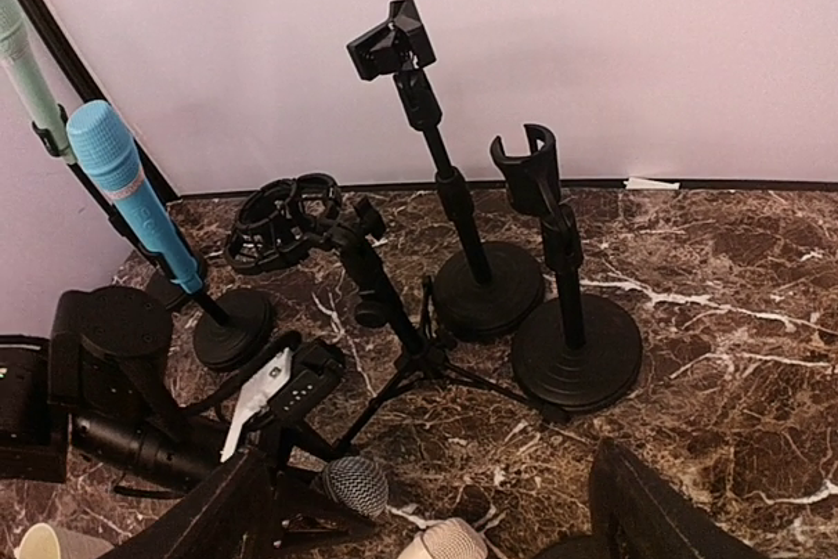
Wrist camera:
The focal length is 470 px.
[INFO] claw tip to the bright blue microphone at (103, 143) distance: 30.5 cm
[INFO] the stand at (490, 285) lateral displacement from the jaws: right 5.5 cm
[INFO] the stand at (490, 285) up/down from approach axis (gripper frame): down 14.6 cm
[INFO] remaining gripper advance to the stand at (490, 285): 31.5 cm
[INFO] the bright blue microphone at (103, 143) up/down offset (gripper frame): up 2.9 cm
